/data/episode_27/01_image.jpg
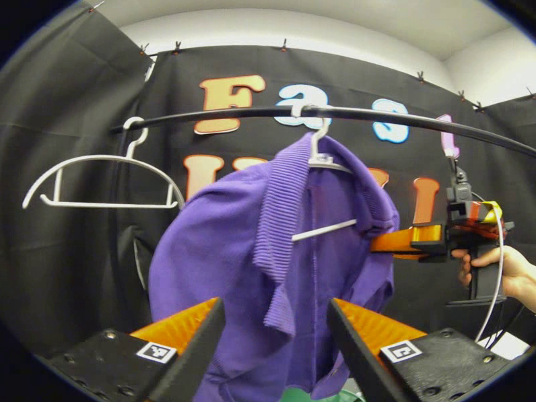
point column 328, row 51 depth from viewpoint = 0.77 m.
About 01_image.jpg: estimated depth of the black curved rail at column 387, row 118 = 0.22 m.
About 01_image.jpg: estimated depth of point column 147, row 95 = 0.80 m.
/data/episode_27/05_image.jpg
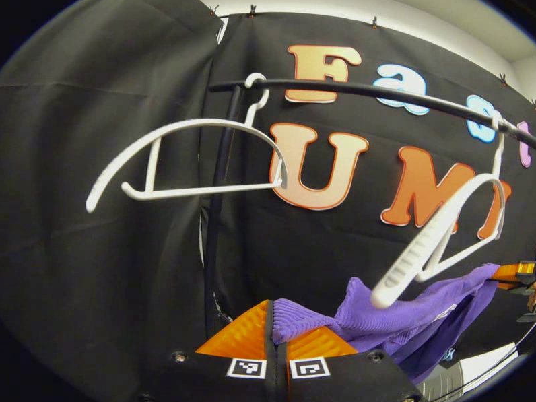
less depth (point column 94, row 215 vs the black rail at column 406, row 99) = The black rail at column 406, row 99.
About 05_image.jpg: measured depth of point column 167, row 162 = 0.62 m.
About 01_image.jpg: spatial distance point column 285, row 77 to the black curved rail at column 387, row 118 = 0.72 m.
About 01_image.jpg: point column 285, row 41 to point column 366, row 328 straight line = 1.18 m.
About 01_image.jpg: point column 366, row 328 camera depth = 0.09 m.
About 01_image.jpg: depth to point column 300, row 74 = 0.75 m.
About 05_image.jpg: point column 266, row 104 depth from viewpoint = 0.71 m.
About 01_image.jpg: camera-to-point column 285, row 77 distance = 0.75 m.
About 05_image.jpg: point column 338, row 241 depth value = 0.74 m.
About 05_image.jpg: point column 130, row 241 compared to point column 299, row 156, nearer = Point column 130, row 241.
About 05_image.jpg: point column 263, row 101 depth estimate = 0.30 m.
